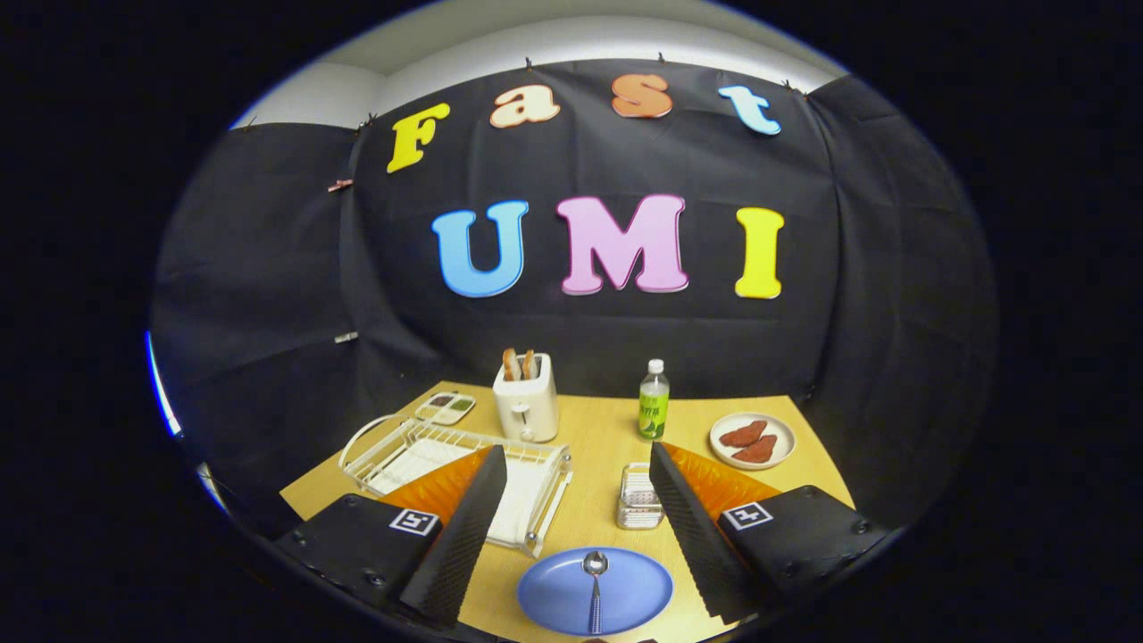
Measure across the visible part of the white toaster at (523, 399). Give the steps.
True size ≈ 12.4 cm
Endpoints: (497, 404), (556, 394)
Size in pixels = √((556 − 497)² + (404 − 394)²) = 60 px
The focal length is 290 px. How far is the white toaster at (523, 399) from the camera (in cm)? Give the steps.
Depth = focal length × true size / size in pixels = 290 × 12.4 / 60 = 59.9 cm
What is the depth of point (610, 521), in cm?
37.2
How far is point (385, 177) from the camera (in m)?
0.745
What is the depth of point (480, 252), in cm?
78.7
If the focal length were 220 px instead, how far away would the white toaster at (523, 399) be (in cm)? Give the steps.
Depth = focal length × true size / size in pixels = 220 × 12.4 / 60 = 45.5 cm
